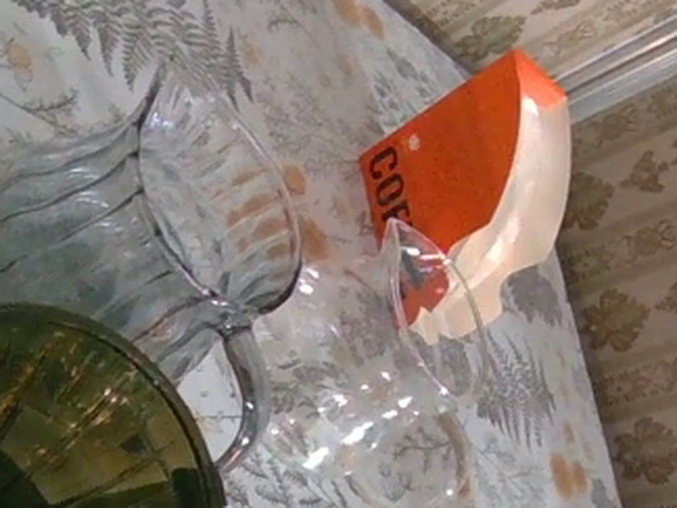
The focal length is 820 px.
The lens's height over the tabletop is 24.8cm.
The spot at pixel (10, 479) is 3.5cm above the tabletop.
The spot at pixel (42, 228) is 5.5cm above the tabletop.
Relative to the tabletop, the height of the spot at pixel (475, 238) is 7.2cm.
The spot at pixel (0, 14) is 0.0cm above the tabletop.
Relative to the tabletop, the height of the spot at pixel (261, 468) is 0.0cm.
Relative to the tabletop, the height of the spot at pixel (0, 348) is 7.5cm.
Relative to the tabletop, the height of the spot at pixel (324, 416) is 1.7cm.
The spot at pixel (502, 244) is 8.0cm above the tabletop.
